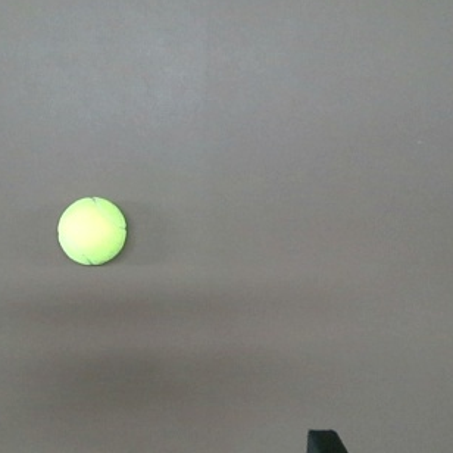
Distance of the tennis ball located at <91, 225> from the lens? 54.0 cm
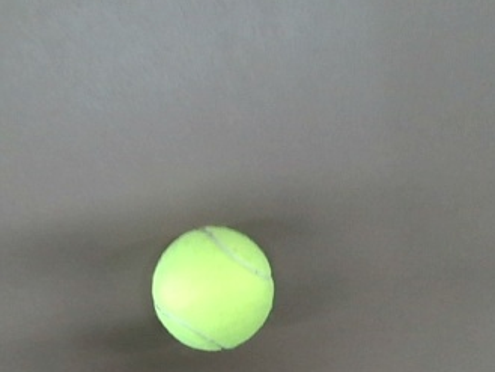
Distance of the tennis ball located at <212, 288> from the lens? 29.9 cm
